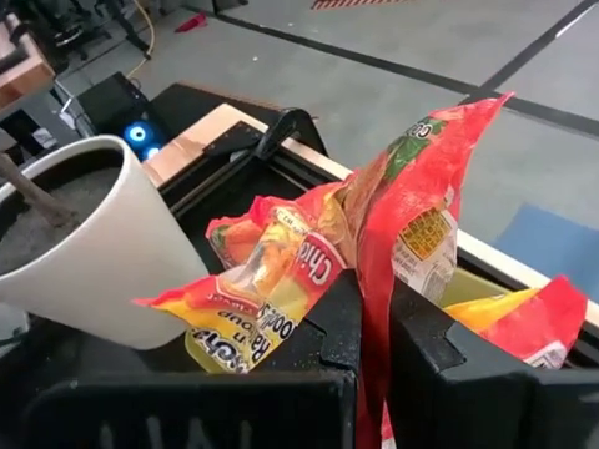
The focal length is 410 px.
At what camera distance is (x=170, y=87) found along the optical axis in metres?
2.991

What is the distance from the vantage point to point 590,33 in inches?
66.41

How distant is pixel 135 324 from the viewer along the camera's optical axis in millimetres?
319

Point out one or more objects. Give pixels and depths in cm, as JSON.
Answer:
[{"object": "packet", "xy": [376, 281], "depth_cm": 8.5}]

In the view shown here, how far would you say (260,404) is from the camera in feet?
0.117

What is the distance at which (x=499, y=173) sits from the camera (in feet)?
4.594

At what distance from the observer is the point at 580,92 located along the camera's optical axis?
58.60 inches

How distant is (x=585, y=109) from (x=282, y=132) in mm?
1512

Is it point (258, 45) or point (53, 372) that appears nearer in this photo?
point (53, 372)

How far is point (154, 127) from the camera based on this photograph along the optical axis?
5.772ft

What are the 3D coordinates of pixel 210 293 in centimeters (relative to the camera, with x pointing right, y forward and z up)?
(-4.2, 19.9, -3.3)

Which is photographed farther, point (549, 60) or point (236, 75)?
point (236, 75)

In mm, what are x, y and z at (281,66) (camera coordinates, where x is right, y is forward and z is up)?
(-111, 2610, 1006)

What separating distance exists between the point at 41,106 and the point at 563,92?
6.015 ft

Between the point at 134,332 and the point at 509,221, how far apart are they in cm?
124.3

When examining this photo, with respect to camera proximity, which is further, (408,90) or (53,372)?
(408,90)

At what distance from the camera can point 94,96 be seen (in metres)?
1.931

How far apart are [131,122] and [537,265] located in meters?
1.623
